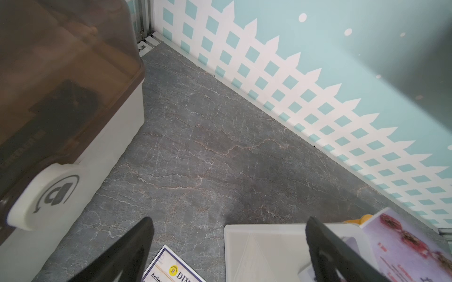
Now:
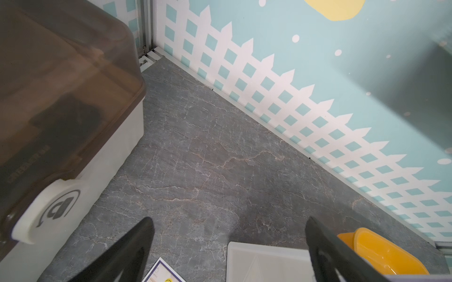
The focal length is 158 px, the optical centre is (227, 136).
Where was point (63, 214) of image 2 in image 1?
[63, 200]
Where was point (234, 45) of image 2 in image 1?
[236, 27]
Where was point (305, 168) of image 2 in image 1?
[310, 156]
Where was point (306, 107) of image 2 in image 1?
[312, 93]
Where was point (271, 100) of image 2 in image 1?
[275, 86]
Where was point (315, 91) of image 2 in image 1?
[322, 75]
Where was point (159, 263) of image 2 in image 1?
[164, 250]
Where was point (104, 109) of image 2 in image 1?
[100, 89]
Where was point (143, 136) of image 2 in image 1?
[143, 124]
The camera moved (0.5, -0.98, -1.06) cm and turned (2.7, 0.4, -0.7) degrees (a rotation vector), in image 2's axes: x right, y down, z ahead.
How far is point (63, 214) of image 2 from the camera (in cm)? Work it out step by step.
In image 1: (63, 200)
Lens distortion: small, but non-square pixels can throw off triangulation
Depth ≈ 15.0 cm
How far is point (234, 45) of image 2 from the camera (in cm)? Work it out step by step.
In image 1: (236, 27)
Lens distortion: small, but non-square pixels can throw off triangulation
Depth ≈ 39.6 cm
